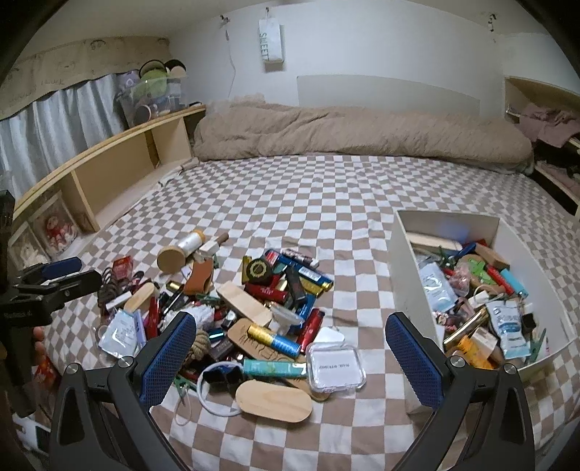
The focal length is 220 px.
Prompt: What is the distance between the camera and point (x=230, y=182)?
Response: 81.9 centimetres

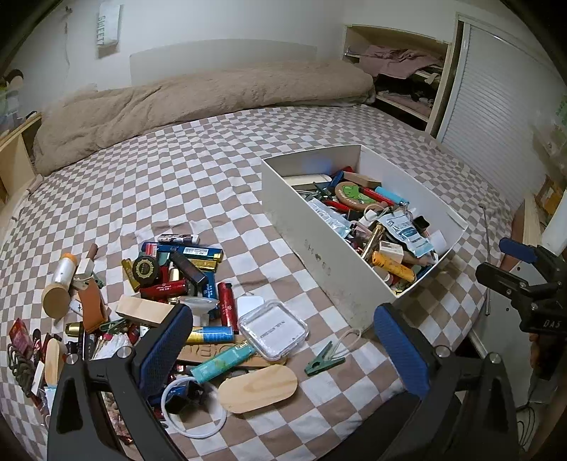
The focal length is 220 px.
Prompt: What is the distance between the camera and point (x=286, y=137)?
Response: 69.3 centimetres

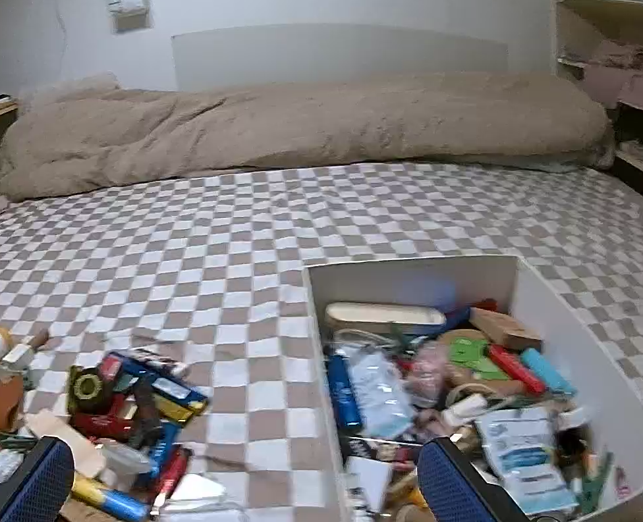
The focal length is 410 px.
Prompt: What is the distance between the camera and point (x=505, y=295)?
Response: 46.6 centimetres

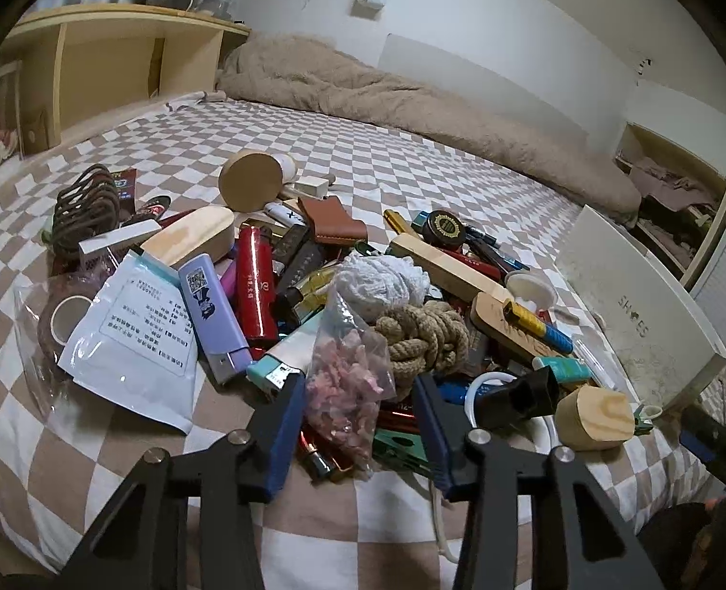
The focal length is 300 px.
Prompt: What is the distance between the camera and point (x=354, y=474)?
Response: 11.7 centimetres

